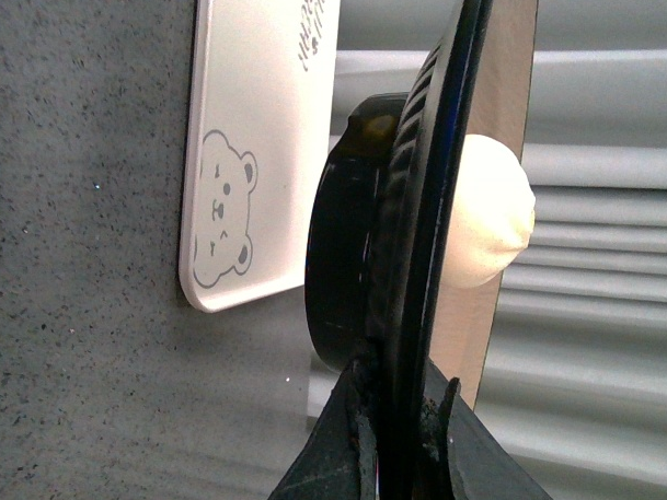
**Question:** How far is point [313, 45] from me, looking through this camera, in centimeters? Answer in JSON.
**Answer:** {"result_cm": 52.1}

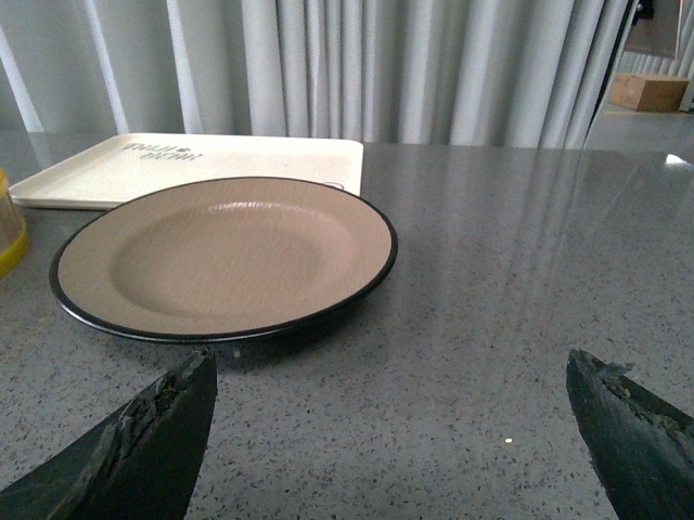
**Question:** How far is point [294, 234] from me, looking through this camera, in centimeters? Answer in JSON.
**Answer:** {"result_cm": 36.3}

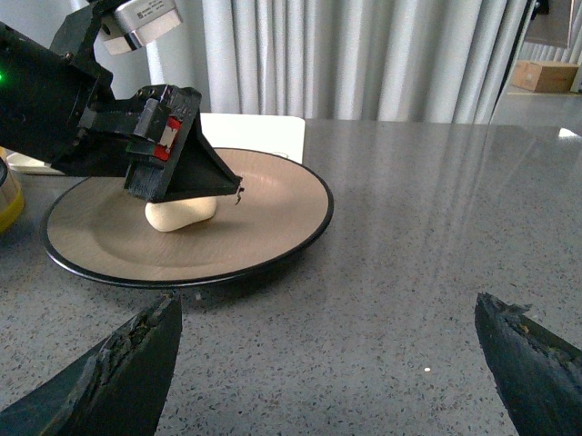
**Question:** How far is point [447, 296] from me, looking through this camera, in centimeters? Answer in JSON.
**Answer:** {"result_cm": 27.6}

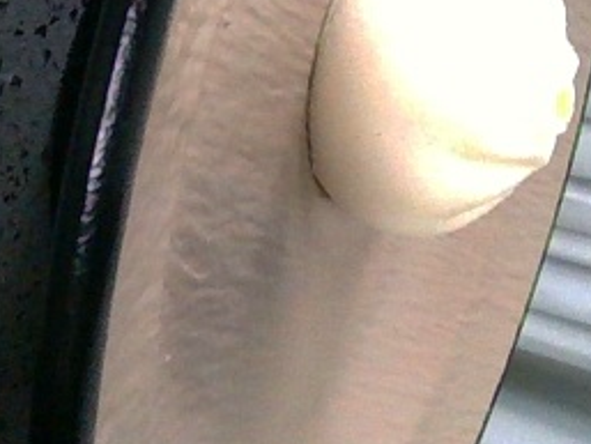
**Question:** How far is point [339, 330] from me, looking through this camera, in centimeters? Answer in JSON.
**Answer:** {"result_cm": 21.7}

